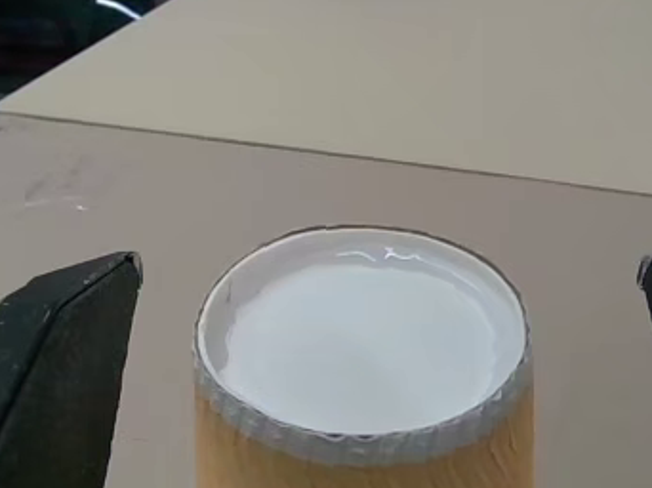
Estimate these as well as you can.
Operator: Determine the distance from the spot at pixel <468, 406> to the spot at pixel <115, 342>. In centimetres, please. Roughly is fine. Answer in JSON.
Robot: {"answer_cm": 5}
Operator: Can you tell me which is farther away, the spot at pixel <578, 164> or the spot at pixel <183, 124>? Answer in JSON.
Robot: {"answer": "spot at pixel <183, 124>"}
Operator: Work out how far the spot at pixel <468, 406> is from the camera's viewpoint. In centimetres, please. Roughly is fine. Answer in JSON.
Robot: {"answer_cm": 10}
